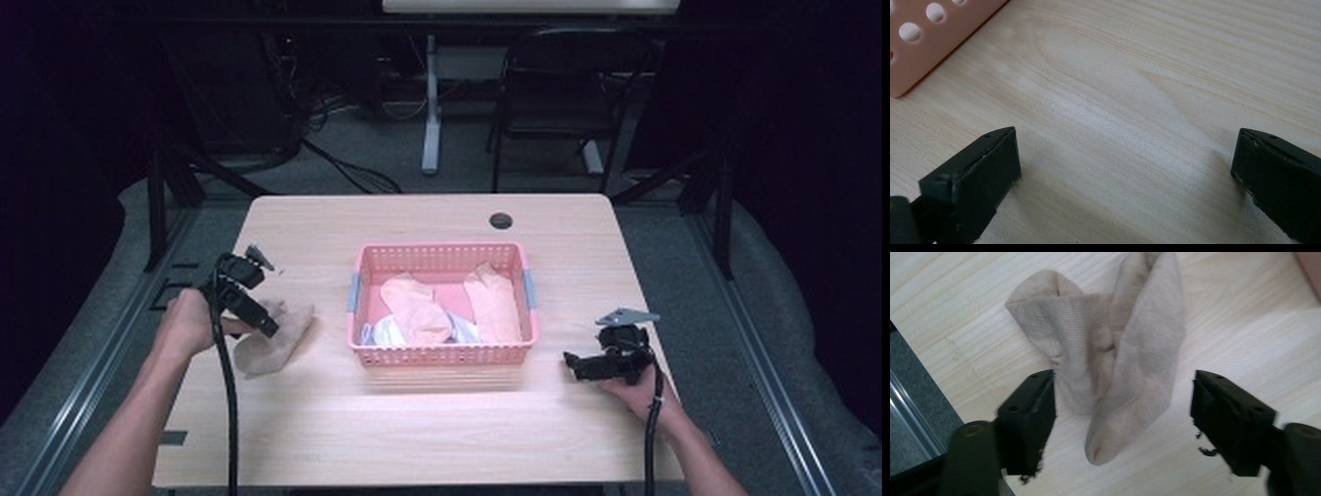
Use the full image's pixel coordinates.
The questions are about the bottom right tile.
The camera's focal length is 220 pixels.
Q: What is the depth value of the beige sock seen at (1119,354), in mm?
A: Somewhere near 162 mm.
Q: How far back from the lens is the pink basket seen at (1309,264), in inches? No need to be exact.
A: Close to 6 in.
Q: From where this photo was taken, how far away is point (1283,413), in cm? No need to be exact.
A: It's roughly 18 cm from the lens.
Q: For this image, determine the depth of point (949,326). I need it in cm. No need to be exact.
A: The depth is 18 cm.
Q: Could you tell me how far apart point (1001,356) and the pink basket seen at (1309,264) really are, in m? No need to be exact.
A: 0.24 m or so.
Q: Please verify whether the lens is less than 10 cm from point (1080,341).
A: no
